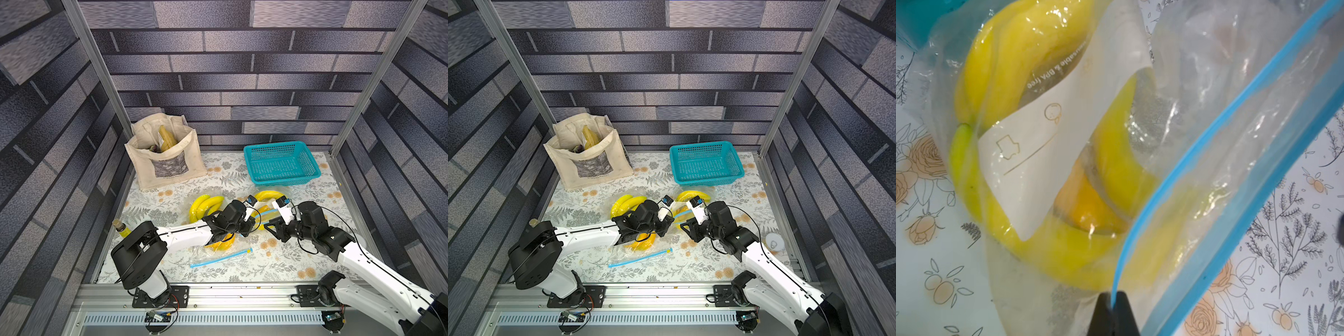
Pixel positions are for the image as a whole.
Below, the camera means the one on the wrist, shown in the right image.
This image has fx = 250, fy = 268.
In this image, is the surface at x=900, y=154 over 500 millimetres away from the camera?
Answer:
No.
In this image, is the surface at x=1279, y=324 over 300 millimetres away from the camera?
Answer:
No.
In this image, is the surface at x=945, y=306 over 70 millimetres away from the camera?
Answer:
Yes.
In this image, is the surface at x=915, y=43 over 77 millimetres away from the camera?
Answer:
Yes.
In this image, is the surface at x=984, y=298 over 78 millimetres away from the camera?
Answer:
Yes.
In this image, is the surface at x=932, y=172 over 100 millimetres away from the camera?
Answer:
Yes.
